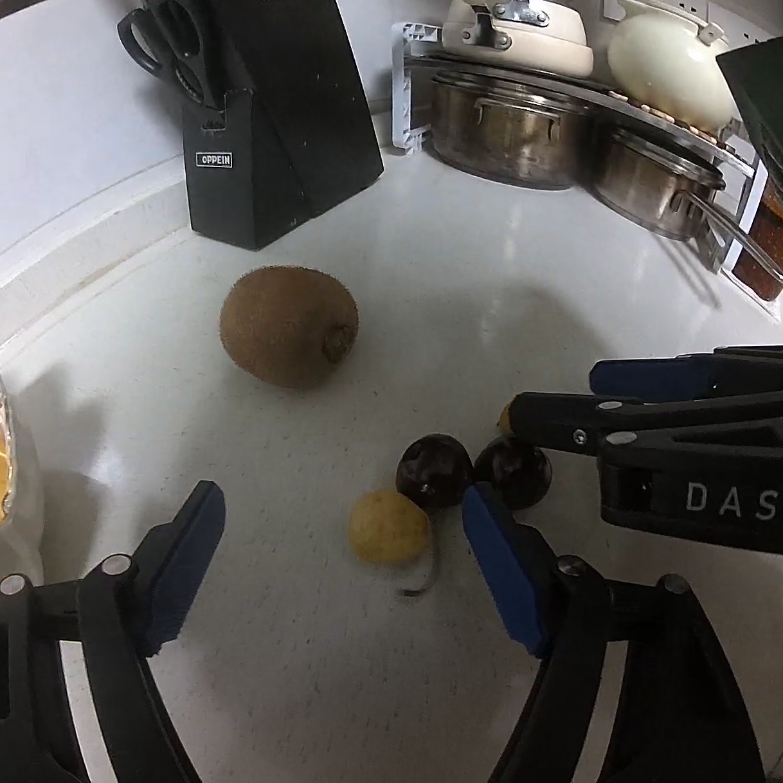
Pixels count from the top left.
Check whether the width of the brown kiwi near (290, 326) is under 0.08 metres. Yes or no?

yes

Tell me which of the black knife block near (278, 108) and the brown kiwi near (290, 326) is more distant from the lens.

black knife block

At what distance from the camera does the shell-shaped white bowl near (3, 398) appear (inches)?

4.0

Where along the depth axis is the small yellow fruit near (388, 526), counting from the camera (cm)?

12.2

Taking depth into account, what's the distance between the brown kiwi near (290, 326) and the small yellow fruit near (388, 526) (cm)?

8.1

